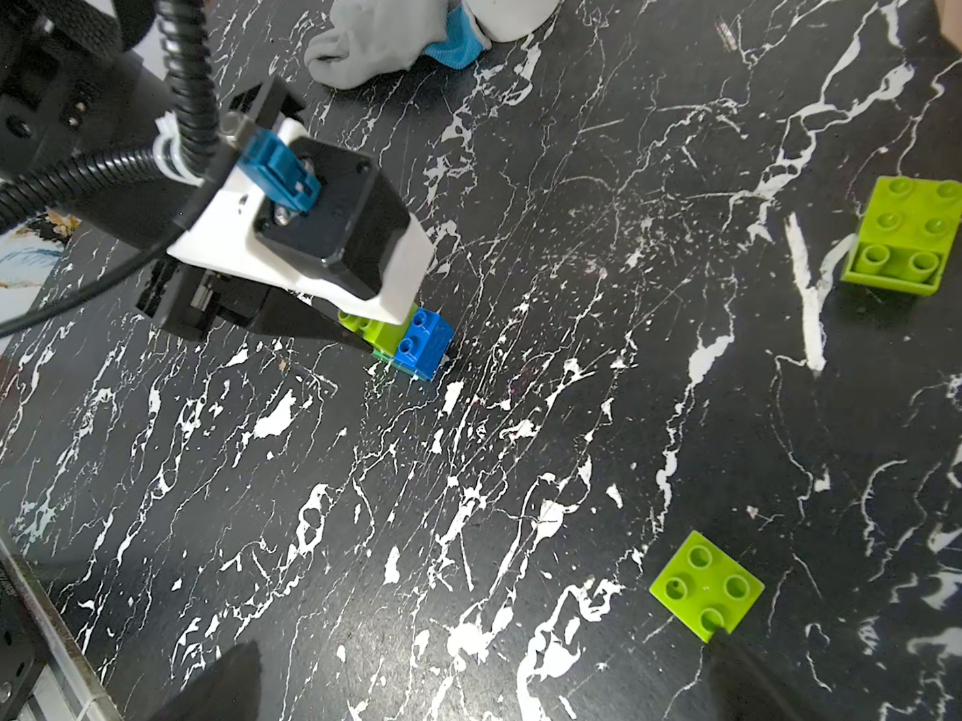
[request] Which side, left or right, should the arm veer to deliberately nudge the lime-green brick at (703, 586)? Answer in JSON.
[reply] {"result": "right"}
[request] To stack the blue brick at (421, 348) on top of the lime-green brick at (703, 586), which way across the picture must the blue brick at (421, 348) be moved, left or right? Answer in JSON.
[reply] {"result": "right"}
